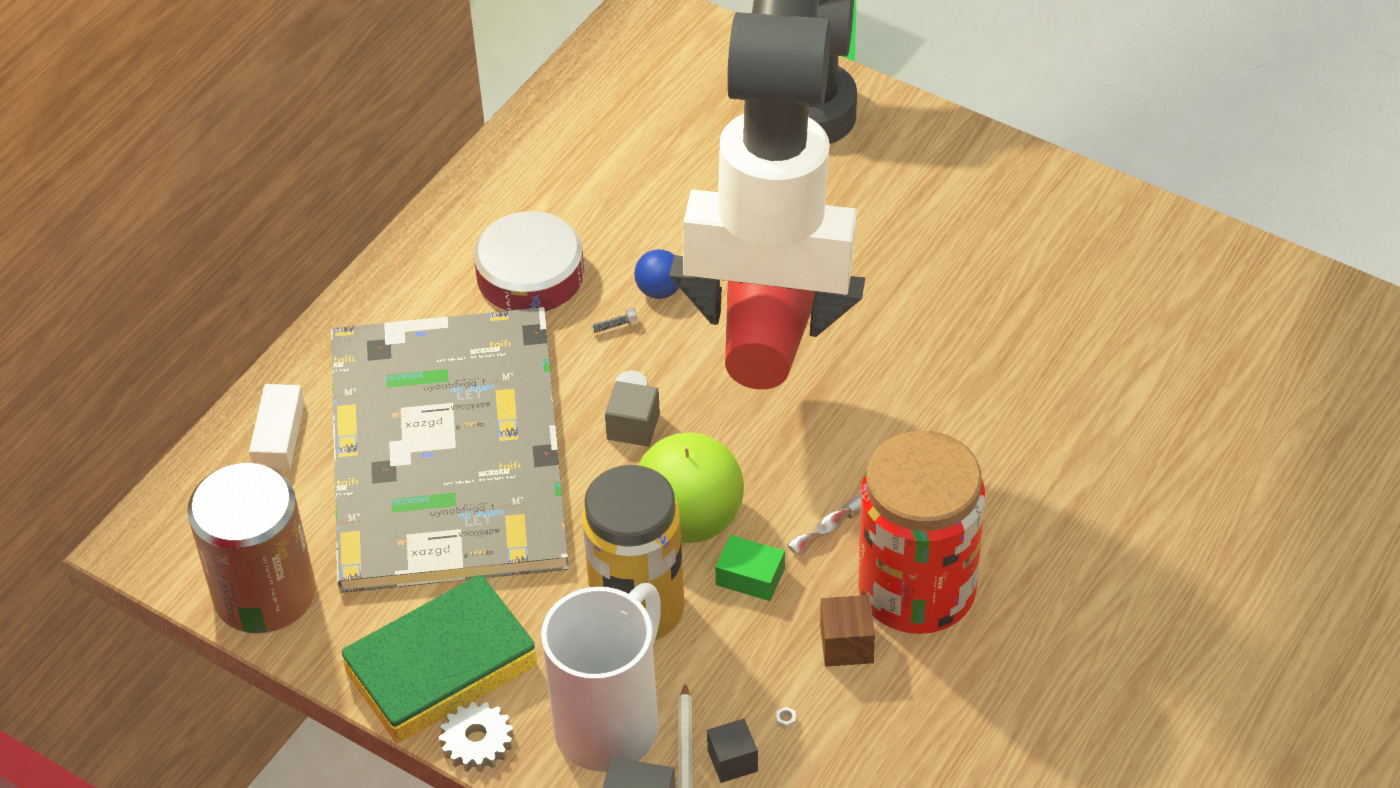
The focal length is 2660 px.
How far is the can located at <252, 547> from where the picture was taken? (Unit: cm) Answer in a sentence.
The range from the camera to the can located at <252, 547> is 180 centimeters.
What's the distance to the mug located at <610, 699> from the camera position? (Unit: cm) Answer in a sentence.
The camera is separated from the mug located at <610, 699> by 174 centimeters.
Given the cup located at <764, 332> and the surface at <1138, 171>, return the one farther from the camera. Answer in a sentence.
Of the cup located at <764, 332> and the surface at <1138, 171>, the one sitting further away is the surface at <1138, 171>.
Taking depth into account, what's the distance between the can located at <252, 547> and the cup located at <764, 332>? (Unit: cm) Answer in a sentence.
The distance separating the can located at <252, 547> and the cup located at <764, 332> is roughly 39 centimeters.
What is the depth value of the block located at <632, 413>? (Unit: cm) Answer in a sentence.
From where the picture was taken, the block located at <632, 413> is about 196 centimeters away.
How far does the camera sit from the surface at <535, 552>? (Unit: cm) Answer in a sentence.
Looking through the camera, the surface at <535, 552> is about 191 centimeters away.
